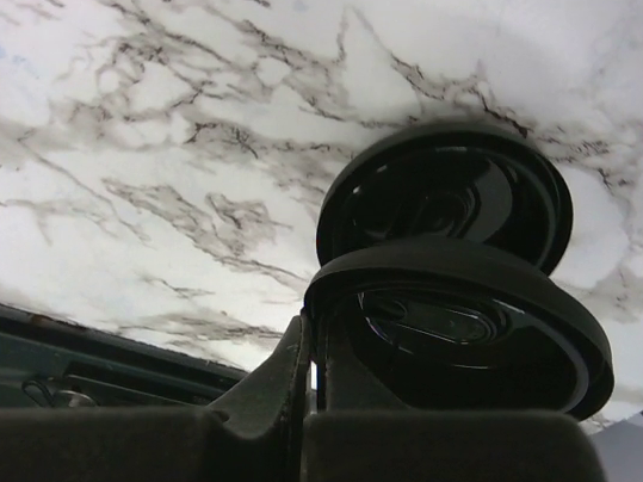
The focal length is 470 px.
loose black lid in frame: True
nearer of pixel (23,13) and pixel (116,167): Pixel (23,13)
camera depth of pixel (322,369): 0.096 meters
